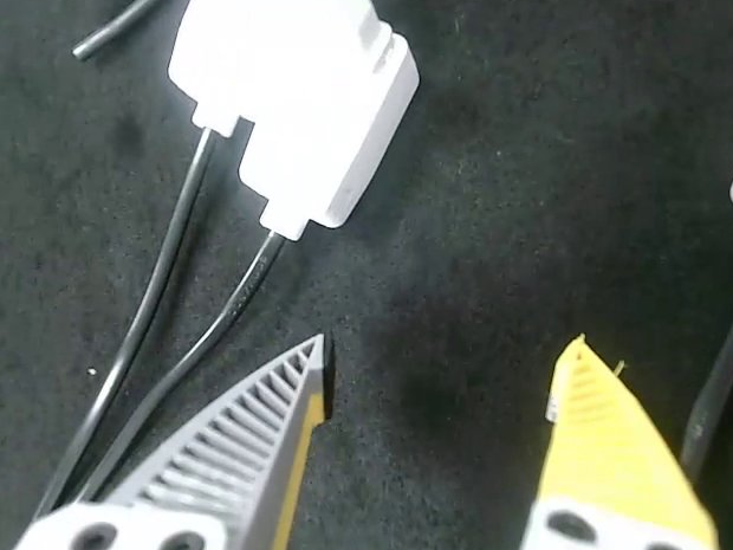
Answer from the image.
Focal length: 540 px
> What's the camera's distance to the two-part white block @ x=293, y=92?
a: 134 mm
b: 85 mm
a: 134 mm
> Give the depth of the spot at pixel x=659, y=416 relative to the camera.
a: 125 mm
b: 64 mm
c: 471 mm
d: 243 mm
a: 125 mm
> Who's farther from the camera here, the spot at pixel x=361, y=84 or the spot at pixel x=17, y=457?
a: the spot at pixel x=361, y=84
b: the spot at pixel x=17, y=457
b: the spot at pixel x=17, y=457
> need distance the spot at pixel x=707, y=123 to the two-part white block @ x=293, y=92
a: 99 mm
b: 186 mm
a: 99 mm
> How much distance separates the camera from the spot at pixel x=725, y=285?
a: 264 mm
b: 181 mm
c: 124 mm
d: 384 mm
c: 124 mm
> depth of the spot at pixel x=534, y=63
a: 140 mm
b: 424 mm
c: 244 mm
a: 140 mm
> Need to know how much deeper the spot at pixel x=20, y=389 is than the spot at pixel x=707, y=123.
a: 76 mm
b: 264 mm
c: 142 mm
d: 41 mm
d: 41 mm
